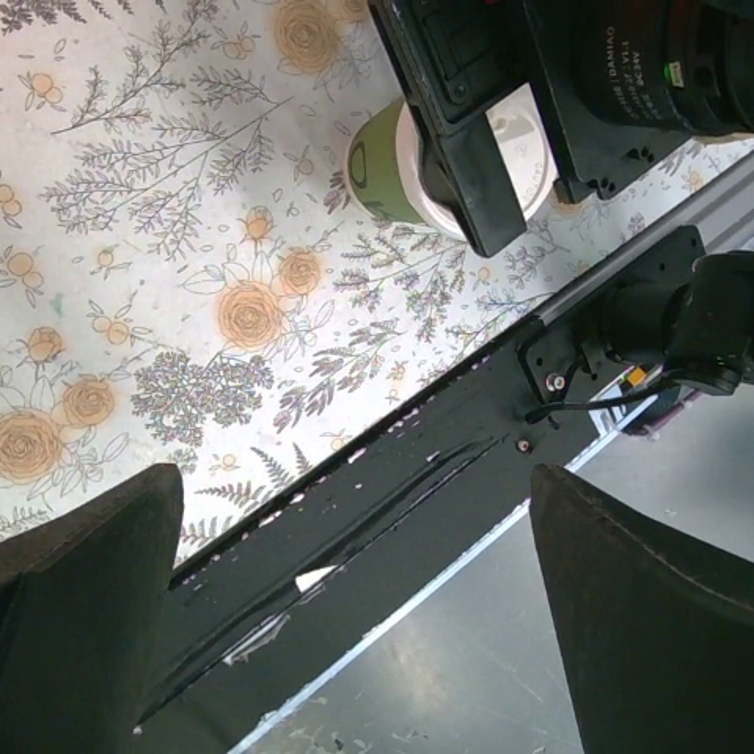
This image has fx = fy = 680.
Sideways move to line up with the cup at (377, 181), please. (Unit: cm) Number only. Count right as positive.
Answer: 0.7
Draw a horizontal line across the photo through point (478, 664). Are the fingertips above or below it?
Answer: above
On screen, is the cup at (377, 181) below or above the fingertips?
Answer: above
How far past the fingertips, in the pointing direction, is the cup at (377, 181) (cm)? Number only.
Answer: 26.3
